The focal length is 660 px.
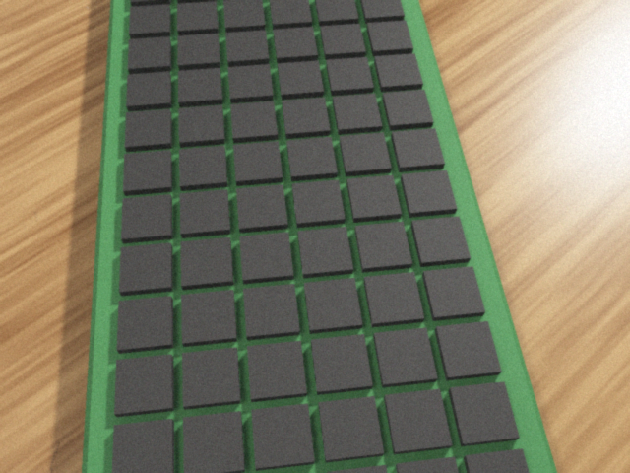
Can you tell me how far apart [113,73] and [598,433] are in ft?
0.693

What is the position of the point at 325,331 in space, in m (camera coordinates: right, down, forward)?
(0.003, 0.029, 0.200)

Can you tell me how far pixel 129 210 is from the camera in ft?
0.718

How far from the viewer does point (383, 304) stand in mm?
203

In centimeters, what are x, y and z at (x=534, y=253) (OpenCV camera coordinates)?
(7.7, 0.6, 23.2)

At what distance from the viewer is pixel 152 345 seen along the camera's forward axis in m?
0.195

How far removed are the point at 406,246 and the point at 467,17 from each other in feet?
0.443

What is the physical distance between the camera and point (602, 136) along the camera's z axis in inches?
10.25

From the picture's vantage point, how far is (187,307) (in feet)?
0.660

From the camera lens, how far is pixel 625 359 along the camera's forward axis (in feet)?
0.698

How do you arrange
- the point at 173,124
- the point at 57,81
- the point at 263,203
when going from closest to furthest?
the point at 263,203
the point at 173,124
the point at 57,81

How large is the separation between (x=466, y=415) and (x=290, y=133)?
0.113 m

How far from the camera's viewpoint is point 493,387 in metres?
0.190

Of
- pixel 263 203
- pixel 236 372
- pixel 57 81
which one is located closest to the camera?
pixel 236 372

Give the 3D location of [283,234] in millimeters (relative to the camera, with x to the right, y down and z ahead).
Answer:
(-10, -1, 215)

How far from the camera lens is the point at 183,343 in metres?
0.195

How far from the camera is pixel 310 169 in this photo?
22.9 centimetres

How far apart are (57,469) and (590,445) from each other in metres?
0.158

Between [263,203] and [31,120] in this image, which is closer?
[263,203]

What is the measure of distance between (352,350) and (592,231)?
0.343ft

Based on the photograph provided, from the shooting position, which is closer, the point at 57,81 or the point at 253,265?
the point at 253,265

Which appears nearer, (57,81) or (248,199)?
(248,199)

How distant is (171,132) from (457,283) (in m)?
0.115
